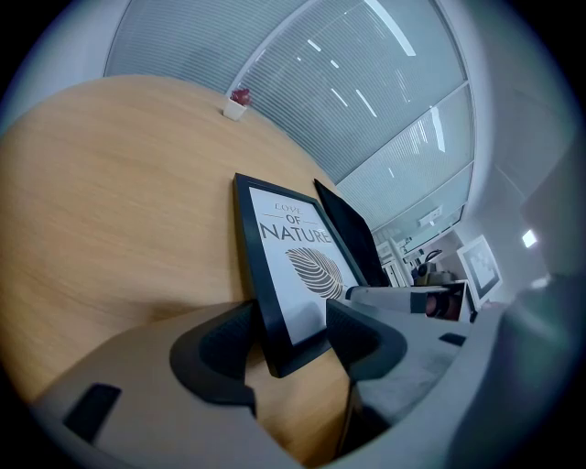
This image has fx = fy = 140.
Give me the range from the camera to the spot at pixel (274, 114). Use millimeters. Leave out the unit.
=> 742
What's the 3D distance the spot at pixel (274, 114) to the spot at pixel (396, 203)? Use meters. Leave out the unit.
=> 1.632
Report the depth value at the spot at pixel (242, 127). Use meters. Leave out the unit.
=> 0.299
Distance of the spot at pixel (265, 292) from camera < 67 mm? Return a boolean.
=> false
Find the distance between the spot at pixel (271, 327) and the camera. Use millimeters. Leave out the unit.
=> 81
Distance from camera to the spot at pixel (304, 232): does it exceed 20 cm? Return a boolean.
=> false
